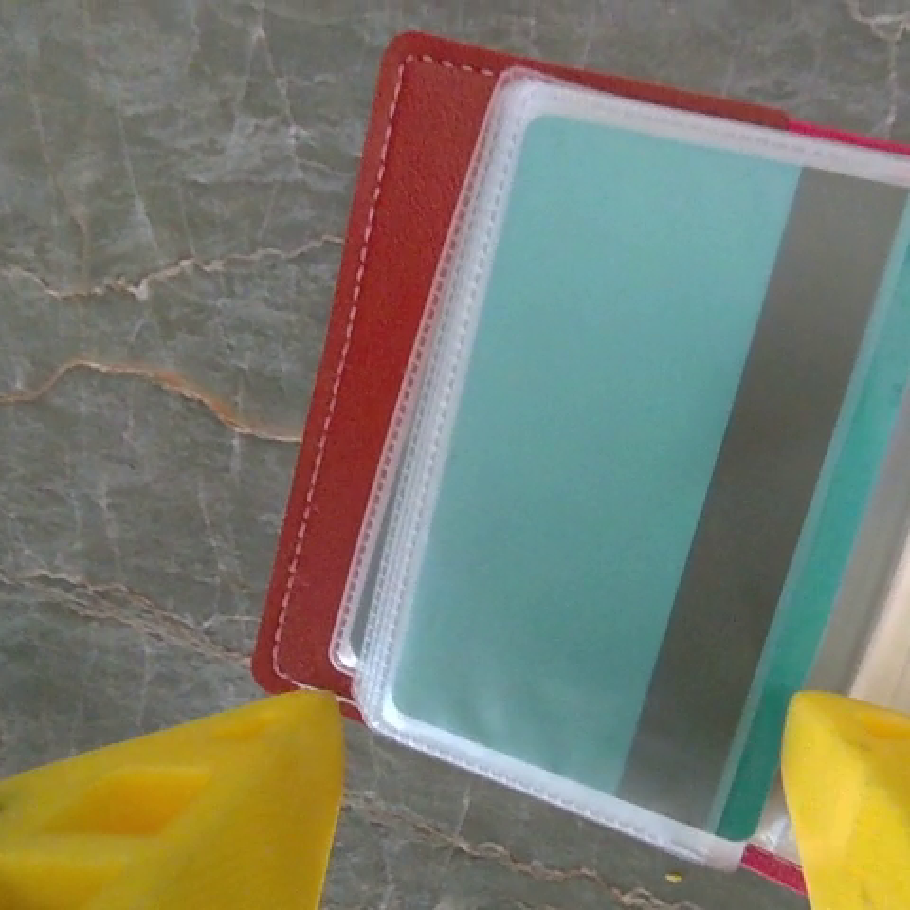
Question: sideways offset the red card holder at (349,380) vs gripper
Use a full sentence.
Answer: Seen from the wrist camera, the red card holder at (349,380) is offset from the fingertips by 3 centimetres to the left.

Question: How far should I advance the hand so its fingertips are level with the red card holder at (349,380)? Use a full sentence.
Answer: Moving straight along its axis, the tool tip reaches the level of the red card holder at (349,380) after 4 centimetres.

